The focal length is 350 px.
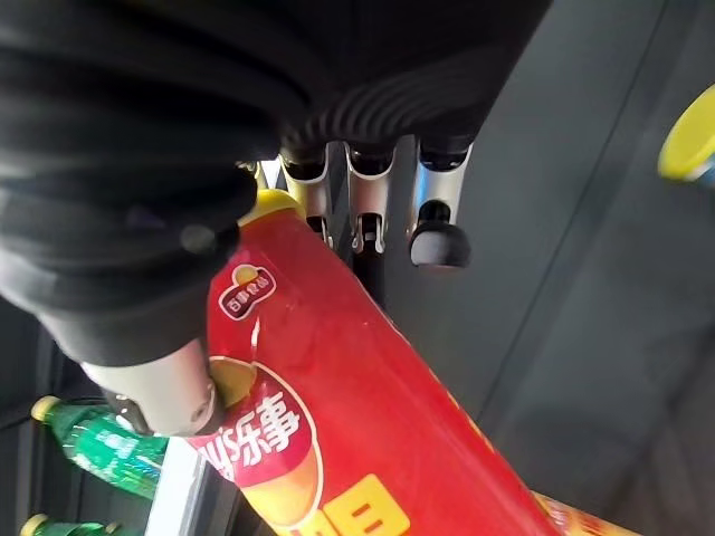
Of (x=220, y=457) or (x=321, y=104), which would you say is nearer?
(x=321, y=104)

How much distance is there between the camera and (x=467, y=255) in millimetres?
130

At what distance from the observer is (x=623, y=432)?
1.576 ft

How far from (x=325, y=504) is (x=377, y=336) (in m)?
0.05

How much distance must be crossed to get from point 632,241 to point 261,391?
523 millimetres

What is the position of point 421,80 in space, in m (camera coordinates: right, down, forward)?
(0.016, -0.040, 0.070)

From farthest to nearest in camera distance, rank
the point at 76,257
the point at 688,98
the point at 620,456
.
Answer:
the point at 620,456, the point at 688,98, the point at 76,257

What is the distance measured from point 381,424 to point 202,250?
68 mm

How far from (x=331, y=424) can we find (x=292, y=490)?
0.02 meters

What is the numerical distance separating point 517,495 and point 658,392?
20.43 inches

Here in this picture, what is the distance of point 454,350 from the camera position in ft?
1.69

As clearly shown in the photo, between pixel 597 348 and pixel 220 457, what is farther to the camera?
pixel 597 348

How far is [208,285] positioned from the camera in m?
0.07

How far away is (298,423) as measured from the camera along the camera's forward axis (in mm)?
97

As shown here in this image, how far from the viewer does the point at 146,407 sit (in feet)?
0.25

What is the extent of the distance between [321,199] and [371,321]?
60 millimetres

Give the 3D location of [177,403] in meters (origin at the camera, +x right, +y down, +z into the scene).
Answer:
(-0.036, 0.026, 0.079)

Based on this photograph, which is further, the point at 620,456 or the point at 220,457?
the point at 620,456

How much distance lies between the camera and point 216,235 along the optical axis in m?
0.06

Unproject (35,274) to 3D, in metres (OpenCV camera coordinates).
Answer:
(-0.044, -0.002, 0.051)

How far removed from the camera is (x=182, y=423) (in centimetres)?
8.4

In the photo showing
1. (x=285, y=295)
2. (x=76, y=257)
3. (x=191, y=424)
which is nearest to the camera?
(x=76, y=257)

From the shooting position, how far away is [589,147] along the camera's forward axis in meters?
0.43
